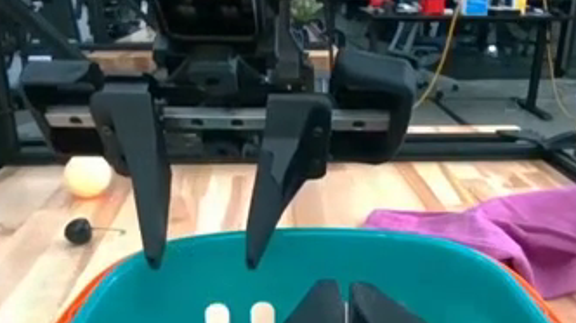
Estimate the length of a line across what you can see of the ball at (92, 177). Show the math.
True span: about 5.0 cm
Edges: (65, 177), (111, 177)
Span in the image = 111 - 65 = 46 px
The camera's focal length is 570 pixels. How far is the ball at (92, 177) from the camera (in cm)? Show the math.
Distance from the camera = focal length * true span / span in the image = 570 * 5.0 / 46 = 62.0 cm
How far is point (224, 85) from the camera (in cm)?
27.5
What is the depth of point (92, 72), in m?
0.266
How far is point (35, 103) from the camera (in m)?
0.272
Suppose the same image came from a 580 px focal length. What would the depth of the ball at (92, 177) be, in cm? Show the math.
Distance from the camera = focal length * true span / span in the image = 580 * 5.0 / 46 = 63.0 cm
